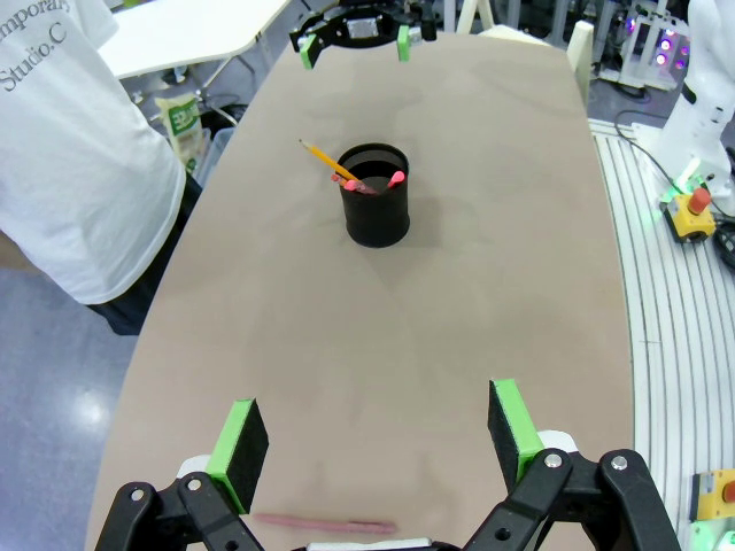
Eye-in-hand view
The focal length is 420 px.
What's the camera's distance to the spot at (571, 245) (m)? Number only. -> 0.499
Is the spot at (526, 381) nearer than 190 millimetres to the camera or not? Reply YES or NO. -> NO.
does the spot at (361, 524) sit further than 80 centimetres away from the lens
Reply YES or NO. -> NO.
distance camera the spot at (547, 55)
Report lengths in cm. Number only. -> 72.5
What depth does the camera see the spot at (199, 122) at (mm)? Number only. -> 1770
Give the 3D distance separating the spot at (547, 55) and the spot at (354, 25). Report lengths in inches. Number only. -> 21.7
